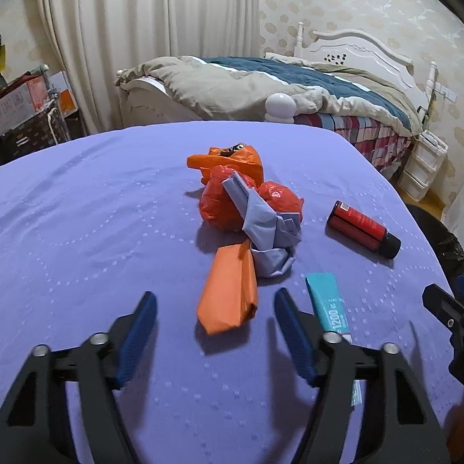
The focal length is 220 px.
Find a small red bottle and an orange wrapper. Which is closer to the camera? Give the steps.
Small red bottle: at (349, 221), depth ≈ 15.4 cm
Orange wrapper: at (228, 300), depth ≈ 10.9 cm
Compare the depths: 10.9 < 15.4
Answer: orange wrapper
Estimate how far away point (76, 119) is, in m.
1.27
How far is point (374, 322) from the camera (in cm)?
11.5
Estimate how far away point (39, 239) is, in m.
0.17
